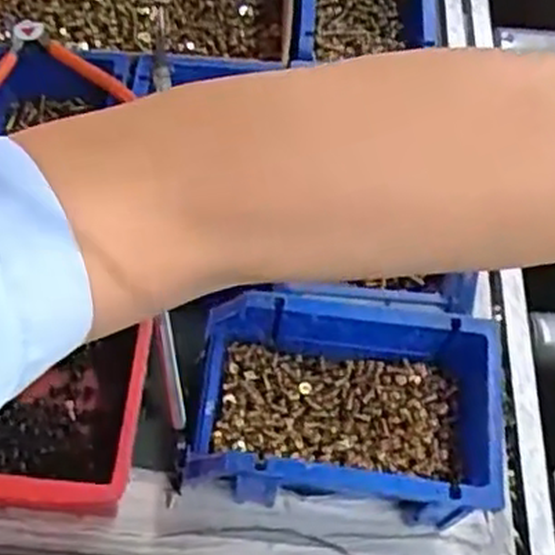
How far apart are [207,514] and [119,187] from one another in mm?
278

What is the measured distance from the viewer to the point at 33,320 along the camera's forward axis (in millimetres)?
222

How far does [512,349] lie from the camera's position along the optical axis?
0.547m

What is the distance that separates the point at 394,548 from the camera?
46.0cm

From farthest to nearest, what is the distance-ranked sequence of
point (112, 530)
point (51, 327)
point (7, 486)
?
point (112, 530), point (7, 486), point (51, 327)

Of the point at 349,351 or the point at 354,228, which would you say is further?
the point at 349,351

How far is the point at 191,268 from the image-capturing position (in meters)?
0.247

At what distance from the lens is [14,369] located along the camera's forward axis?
22.2 centimetres

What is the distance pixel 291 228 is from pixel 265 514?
0.274 m

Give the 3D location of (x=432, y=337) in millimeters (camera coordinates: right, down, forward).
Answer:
(87, 33, 469)

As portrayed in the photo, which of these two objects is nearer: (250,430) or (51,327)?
(51,327)

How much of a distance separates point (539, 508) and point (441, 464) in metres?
0.096

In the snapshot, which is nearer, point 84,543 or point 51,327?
point 51,327

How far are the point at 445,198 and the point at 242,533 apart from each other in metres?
0.297

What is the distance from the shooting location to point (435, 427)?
0.464 m

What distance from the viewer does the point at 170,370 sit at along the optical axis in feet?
1.592

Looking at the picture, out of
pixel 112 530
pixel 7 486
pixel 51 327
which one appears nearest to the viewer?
pixel 51 327

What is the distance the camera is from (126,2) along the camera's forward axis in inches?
25.70

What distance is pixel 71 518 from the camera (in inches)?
17.94

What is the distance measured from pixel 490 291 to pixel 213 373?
0.212 m

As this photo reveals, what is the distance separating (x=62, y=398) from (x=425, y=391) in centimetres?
21.2

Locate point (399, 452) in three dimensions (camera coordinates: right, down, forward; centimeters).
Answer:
(6.7, 9.5, 45.9)

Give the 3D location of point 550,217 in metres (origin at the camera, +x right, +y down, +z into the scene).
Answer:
(0.072, -0.016, 0.222)
